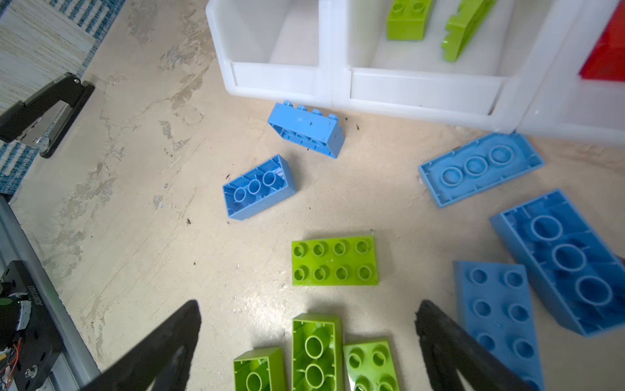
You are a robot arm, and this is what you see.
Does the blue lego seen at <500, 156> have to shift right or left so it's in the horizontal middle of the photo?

left

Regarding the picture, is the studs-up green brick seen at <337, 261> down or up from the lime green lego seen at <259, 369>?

up

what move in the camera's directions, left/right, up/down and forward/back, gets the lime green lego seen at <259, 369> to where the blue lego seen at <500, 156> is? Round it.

right by 17 centimetres, then up by 15 centimetres, then back by 1 centimetre

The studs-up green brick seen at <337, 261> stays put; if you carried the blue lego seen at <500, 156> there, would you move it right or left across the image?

left

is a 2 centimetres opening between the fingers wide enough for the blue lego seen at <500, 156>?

no

